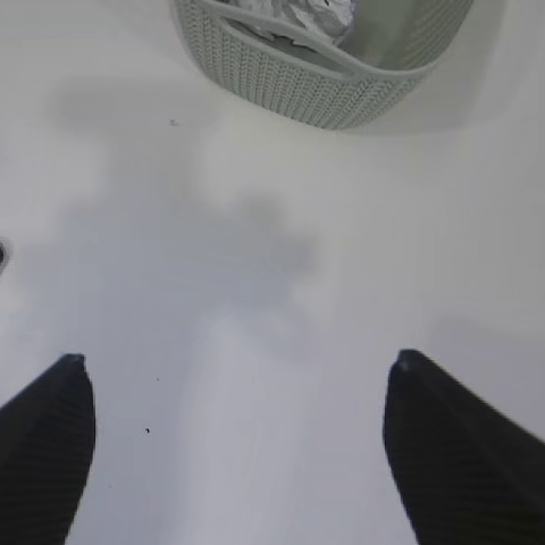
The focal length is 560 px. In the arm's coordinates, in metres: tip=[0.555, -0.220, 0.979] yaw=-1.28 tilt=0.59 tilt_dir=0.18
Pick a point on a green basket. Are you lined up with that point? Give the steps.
Green basket: at (320, 84)
Going straight down, the gripper lands at: (206, 353)
Gap right in the picture ≈ 0.055 m
Gap up in the picture ≈ 0.135 m
Picture right, in the arm's axes = (cos(yaw), sin(yaw)) = (cos(-1.28), sin(-1.28)) = (0.287, -0.958)
Picture up, in the arm's axes = (-sin(yaw), cos(yaw)) = (0.958, 0.287)
Move = gap right × picture right + gap up × picture up = 0.055 × (0.287, -0.958) + 0.135 × (0.958, 0.287) = (0.145, -0.014) m
Goal = tip + move = (0.555, -0.220) + (0.145, -0.014) = (0.700, -0.234) m
Distance to move = √(0.145² + (-0.014)²) = 0.146 m
Lined up (within 0.02 m)? 0.146 ≥ 0.02, so no
